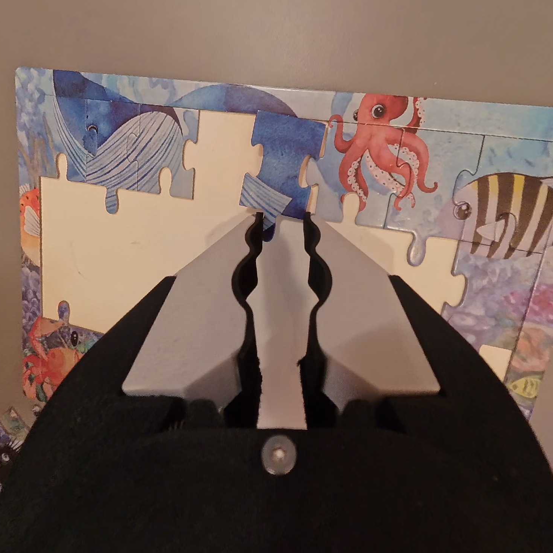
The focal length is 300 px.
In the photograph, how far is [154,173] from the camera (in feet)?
0.546

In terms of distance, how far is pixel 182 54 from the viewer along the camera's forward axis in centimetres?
14.6

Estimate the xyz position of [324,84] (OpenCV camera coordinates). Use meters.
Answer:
(0.023, -0.092, 0.135)

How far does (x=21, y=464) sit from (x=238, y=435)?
3.7 centimetres

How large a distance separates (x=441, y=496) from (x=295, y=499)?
22mm

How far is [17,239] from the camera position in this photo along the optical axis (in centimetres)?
20.0

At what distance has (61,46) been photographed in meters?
0.160

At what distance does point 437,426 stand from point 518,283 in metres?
0.116

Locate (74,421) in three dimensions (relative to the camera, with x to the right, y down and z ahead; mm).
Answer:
(-38, 27, 61)

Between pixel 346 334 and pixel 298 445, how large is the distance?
30 millimetres

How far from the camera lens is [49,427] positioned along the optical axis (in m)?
0.061

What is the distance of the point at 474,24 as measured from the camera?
11.6 cm

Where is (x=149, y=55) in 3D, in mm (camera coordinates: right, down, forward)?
(-67, -118, 150)

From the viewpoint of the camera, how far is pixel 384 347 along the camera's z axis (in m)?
0.074

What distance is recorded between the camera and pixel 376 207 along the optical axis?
14.4cm

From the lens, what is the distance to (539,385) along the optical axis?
0.148m

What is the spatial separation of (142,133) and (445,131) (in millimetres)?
155
